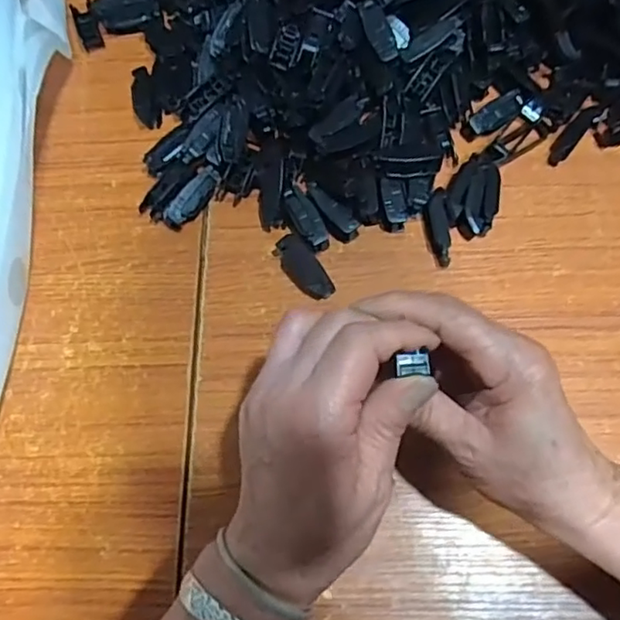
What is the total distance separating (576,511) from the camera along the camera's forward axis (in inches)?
10.67

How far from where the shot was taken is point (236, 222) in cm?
42.9

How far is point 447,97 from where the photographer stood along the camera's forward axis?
1.433ft

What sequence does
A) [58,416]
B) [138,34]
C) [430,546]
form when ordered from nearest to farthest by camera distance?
[430,546] < [58,416] < [138,34]

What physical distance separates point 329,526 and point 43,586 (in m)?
0.205

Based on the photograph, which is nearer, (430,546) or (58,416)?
(430,546)

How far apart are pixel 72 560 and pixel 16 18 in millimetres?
407

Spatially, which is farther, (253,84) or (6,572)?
(253,84)

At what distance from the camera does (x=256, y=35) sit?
16.01 inches

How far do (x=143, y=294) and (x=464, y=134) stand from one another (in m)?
0.261

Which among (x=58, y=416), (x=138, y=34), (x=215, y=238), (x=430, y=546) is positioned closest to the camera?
(x=430, y=546)

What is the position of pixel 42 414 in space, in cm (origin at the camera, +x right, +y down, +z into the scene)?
(-17.3, 6.8, 38.7)

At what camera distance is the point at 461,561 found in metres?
0.343

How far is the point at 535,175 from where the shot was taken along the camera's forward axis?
43.1 centimetres

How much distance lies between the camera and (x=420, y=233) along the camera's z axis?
419 millimetres

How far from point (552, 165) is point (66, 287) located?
0.358m

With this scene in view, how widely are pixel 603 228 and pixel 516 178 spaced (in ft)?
0.224

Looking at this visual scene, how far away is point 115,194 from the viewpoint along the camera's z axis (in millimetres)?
443

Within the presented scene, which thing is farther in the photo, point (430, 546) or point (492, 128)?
point (492, 128)

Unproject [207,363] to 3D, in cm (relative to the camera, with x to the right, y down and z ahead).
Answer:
(-6.7, 3.5, 39.1)

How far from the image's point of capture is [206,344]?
0.397 metres

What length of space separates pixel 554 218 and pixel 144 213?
29.2 cm

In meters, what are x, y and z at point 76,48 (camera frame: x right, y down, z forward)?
(-0.191, -0.214, 0.489)
